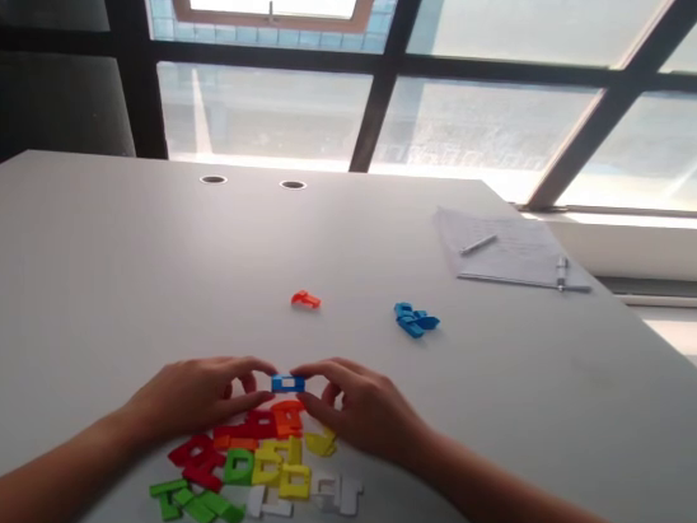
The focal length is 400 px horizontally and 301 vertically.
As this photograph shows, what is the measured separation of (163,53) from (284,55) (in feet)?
1.233

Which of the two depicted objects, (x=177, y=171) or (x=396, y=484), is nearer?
(x=396, y=484)

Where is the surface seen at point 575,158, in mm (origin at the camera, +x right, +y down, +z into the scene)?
(836, -507, 1839)

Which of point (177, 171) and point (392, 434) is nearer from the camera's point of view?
point (392, 434)

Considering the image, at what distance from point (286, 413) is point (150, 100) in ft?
4.960

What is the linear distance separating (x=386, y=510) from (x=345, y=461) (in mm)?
57

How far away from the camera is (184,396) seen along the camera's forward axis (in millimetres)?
316

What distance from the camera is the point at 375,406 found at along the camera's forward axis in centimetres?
34.9

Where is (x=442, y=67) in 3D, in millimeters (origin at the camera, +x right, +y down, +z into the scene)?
(278, -824, 1516)

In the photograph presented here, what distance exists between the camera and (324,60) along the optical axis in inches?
55.06

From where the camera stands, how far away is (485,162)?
1817 millimetres

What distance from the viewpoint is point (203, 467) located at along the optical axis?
30.2cm

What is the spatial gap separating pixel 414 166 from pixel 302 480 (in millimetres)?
1649

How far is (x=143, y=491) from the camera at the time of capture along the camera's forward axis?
0.881 ft

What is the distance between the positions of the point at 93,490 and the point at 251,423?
150mm

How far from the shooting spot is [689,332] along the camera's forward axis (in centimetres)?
173.2

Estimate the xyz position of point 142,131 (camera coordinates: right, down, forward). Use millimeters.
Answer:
(-776, -648, 1468)

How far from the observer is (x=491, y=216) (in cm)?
95.6

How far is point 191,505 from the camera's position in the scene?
264 millimetres

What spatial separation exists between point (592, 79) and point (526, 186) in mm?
481
